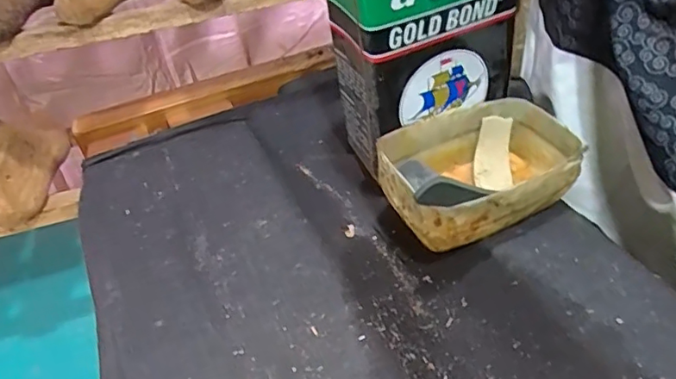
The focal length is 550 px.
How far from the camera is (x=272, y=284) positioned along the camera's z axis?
1.665ft

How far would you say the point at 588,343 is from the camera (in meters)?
0.438

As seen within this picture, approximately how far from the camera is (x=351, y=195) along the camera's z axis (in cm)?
64.9

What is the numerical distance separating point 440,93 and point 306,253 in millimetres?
210

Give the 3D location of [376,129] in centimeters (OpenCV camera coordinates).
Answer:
(3.8, -6.0, 54.9)

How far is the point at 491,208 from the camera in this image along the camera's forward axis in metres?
0.481

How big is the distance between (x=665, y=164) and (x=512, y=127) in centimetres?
18.3

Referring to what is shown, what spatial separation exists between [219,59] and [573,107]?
728 millimetres

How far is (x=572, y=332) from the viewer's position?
0.448 meters

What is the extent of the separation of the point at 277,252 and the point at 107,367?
17.8cm

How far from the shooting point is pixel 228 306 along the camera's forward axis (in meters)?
0.501

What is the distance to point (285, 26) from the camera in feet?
3.790

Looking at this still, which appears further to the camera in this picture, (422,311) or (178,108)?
(178,108)

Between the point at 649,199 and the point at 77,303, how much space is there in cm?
82.4

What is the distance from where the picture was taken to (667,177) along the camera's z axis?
61.6cm

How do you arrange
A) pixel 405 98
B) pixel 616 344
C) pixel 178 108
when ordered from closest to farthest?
pixel 616 344 < pixel 405 98 < pixel 178 108

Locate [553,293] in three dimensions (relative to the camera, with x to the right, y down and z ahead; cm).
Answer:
(18.4, 8.9, 47.2)

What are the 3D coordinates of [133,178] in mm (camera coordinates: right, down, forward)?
(-243, -13, 654)

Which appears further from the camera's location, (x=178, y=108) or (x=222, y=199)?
(x=178, y=108)

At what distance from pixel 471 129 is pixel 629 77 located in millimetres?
208

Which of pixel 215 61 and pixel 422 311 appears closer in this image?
pixel 422 311

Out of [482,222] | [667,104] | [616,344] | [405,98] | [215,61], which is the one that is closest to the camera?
[616,344]

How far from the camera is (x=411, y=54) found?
0.517 m
